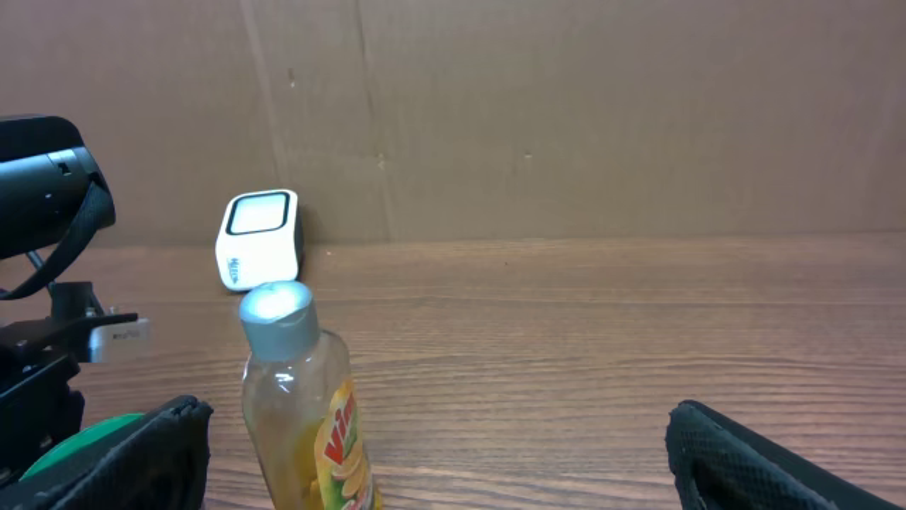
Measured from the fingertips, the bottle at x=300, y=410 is 13 centimeters away.
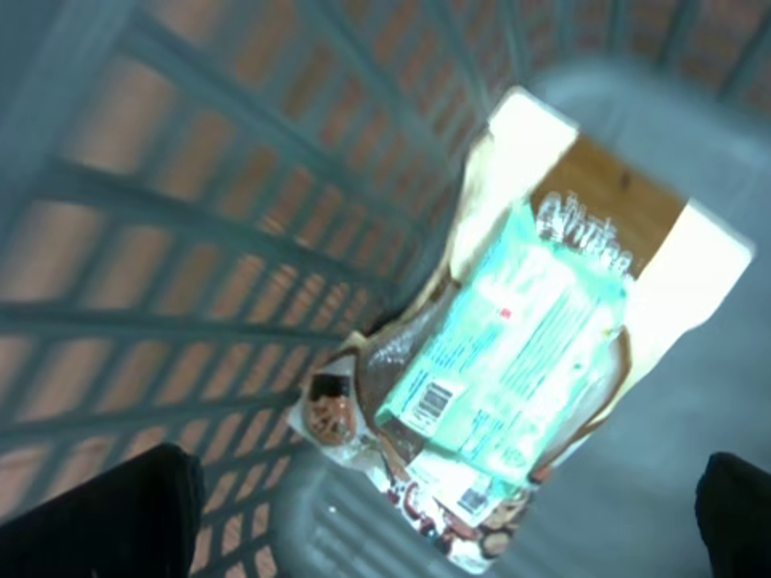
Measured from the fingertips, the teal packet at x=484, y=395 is 15 centimeters away.
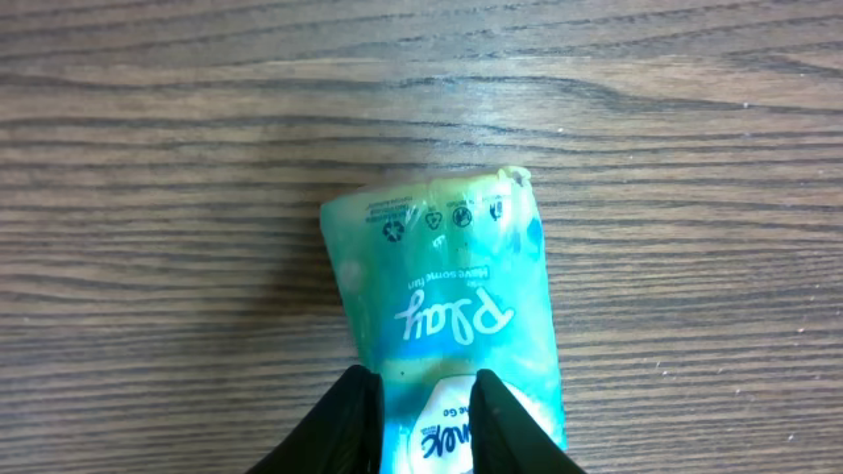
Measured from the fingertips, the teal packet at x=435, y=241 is 3 centimeters away.
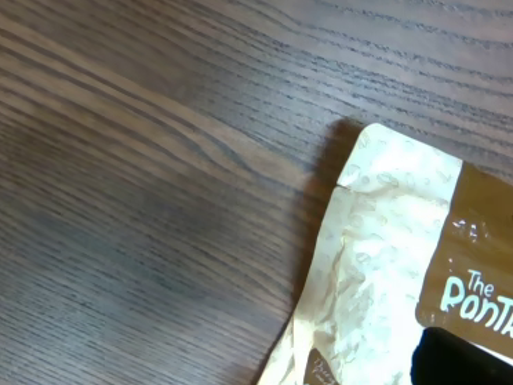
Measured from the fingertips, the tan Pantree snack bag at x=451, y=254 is 13 centimeters away.
